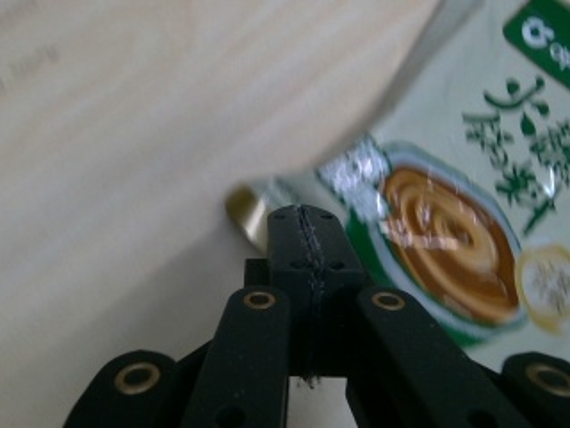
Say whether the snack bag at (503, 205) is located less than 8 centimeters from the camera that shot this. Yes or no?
no
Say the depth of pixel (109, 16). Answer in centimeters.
It's roughly 14.8 centimeters from the lens.
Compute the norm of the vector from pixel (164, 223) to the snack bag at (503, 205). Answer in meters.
0.124 meters or so.
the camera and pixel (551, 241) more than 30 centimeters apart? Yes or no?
no
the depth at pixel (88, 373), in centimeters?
Depth: 11.5 centimeters.
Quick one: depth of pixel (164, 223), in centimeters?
It's roughly 13.1 centimeters from the lens.
